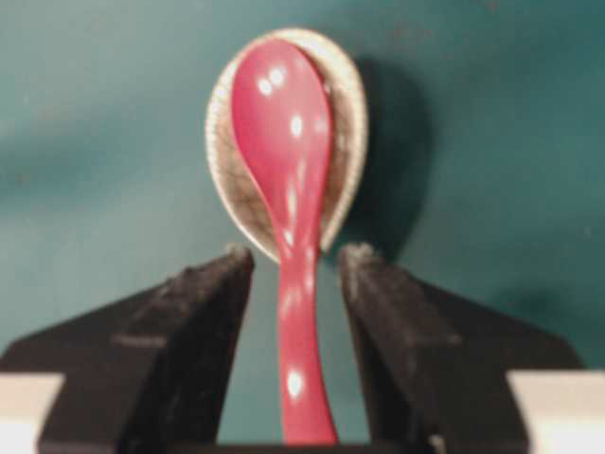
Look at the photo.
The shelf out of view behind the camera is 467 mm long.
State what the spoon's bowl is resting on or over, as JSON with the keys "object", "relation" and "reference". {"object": "spoon", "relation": "on", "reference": "beige oval object"}
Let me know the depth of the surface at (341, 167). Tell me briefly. Its depth is about 8.4 in.
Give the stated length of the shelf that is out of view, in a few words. 467 mm
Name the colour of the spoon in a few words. Pinkish red
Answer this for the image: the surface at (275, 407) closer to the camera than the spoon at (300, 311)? No
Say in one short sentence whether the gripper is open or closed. The gripper is open.
